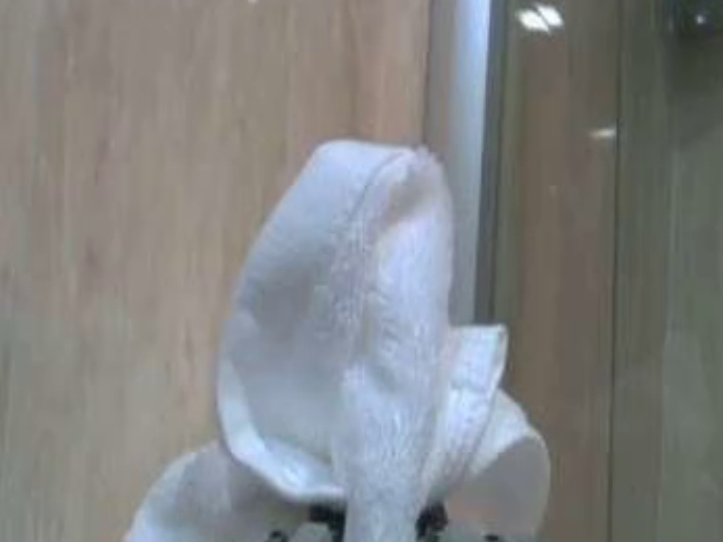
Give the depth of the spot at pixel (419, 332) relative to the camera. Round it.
About 17 centimetres from the camera.
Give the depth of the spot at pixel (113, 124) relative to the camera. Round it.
About 26 centimetres from the camera.
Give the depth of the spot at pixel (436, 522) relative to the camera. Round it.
About 17 centimetres from the camera.
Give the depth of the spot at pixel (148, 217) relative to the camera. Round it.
About 27 centimetres from the camera.
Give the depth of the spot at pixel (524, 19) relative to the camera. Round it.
About 47 centimetres from the camera.
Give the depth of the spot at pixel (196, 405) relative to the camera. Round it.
About 29 centimetres from the camera.
